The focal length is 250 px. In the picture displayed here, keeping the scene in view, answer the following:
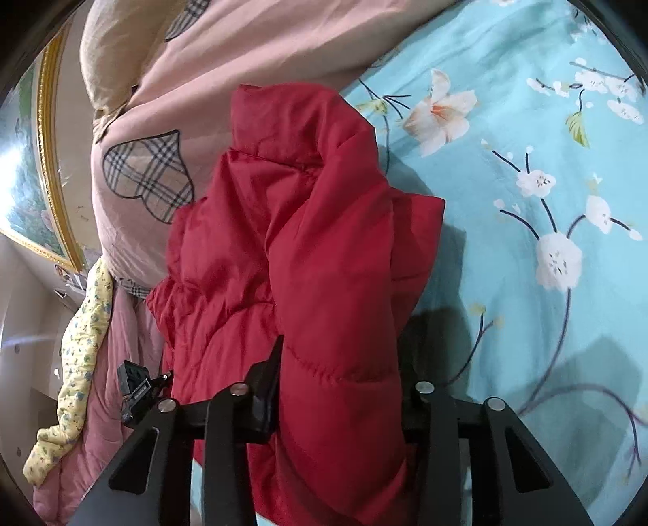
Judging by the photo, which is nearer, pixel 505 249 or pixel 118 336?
pixel 505 249

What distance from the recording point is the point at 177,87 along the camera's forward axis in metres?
0.20

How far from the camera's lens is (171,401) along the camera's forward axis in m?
0.07

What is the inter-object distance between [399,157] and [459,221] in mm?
76

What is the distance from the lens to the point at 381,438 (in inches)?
2.51

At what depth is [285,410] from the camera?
0.07 metres

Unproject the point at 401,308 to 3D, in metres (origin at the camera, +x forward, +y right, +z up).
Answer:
(0.107, 0.032, -0.014)

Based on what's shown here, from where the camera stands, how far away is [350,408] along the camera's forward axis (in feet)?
0.22

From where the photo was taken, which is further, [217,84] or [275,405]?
[217,84]

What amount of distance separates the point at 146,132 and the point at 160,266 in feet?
1.23

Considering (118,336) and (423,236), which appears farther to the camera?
(118,336)

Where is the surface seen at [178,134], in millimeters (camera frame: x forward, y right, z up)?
(259, -206, 194)

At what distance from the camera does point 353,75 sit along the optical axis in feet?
0.69

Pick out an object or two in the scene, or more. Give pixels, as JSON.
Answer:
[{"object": "yellow patterned cloth", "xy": [77, 364]}]

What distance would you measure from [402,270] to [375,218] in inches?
1.12

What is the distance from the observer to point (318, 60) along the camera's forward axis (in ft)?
0.61

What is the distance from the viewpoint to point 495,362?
3.75 inches

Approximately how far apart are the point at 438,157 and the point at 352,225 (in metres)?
0.11
